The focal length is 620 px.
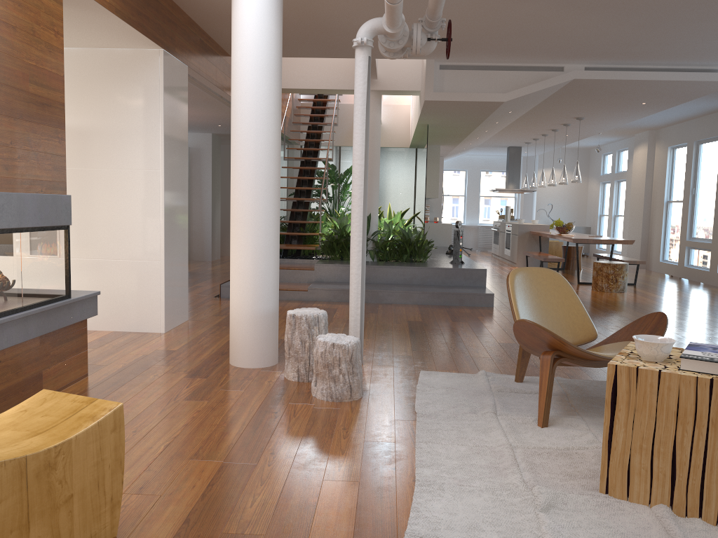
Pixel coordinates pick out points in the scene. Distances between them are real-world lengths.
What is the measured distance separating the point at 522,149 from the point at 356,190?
11.4 metres

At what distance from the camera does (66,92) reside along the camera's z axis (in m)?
4.96

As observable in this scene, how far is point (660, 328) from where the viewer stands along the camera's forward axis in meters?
3.33

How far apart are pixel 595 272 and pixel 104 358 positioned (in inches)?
264

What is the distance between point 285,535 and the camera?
6.65 feet

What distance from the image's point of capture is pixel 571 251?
1170 cm

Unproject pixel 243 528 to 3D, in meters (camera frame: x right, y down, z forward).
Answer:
(-0.38, 0.86, 2.06)

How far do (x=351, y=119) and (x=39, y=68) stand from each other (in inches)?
369

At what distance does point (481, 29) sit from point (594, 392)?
3.49 meters

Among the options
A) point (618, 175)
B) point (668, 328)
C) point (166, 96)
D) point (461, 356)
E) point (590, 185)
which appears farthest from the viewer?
point (590, 185)

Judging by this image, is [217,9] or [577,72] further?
[577,72]

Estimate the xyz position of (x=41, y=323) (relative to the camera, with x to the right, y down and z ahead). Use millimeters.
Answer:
(-1656, 287, 3245)

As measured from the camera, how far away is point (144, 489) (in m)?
2.33

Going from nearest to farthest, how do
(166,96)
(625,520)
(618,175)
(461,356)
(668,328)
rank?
(625,520) < (461,356) < (166,96) < (668,328) < (618,175)

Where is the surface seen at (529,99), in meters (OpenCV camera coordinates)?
(2.03, -2.02, 7.38)

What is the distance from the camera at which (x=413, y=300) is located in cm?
699

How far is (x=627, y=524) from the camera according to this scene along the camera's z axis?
215cm

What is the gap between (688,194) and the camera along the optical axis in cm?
1064

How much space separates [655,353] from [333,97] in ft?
35.3

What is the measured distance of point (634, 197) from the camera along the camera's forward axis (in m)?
12.6

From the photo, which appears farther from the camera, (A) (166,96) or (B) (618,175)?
(B) (618,175)

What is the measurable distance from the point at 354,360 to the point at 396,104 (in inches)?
375

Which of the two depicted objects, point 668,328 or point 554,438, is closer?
point 554,438
